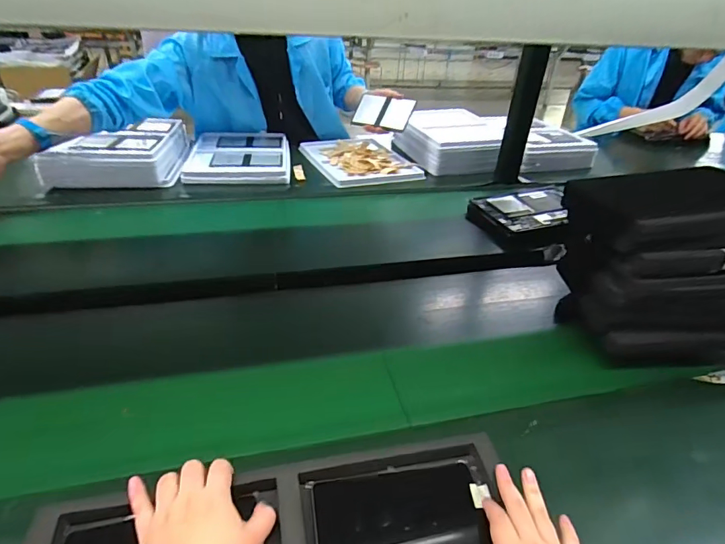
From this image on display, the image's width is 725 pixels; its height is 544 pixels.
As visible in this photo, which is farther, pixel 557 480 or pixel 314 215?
pixel 314 215

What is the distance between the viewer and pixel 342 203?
1326 millimetres

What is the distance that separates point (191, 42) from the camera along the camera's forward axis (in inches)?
42.27

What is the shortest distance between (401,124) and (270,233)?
48.2cm

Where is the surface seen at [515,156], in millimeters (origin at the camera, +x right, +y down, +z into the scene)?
(379, -286, 1127)

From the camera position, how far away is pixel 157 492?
0.400m

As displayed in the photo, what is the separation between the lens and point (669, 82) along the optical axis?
164.3 centimetres

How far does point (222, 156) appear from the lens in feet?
3.817

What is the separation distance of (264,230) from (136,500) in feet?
3.160

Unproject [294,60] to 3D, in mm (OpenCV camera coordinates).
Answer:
(-178, -554, 1192)

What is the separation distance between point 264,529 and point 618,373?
1.721ft

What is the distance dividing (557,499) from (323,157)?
93.3 cm

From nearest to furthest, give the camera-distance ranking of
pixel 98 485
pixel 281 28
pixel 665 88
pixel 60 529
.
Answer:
pixel 60 529, pixel 98 485, pixel 281 28, pixel 665 88

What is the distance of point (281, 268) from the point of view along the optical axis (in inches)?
54.38

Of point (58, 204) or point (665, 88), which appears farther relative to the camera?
point (665, 88)

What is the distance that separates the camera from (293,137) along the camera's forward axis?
130.6cm

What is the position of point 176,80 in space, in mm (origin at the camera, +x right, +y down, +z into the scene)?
(-437, -451, 1070)

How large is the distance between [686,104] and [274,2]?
1.165 metres

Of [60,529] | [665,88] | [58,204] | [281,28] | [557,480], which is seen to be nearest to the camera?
[60,529]

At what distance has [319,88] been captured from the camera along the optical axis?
126.3 cm

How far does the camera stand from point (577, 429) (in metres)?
0.621

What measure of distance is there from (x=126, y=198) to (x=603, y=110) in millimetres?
1625

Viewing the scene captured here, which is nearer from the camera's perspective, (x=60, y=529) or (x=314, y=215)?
(x=60, y=529)
